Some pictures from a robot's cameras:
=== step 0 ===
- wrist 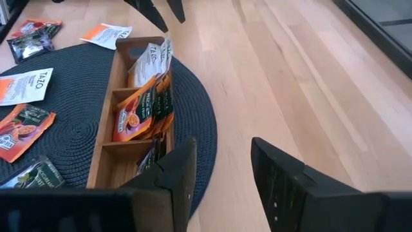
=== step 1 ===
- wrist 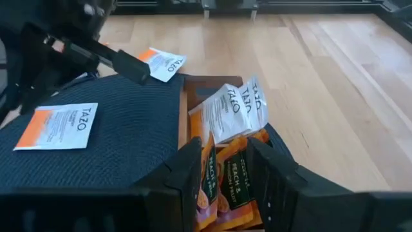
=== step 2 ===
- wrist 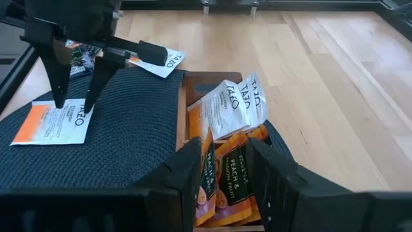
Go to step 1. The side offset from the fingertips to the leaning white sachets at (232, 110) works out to 1.7 cm to the right.
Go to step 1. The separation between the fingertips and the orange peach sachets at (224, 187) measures 7.9 cm.
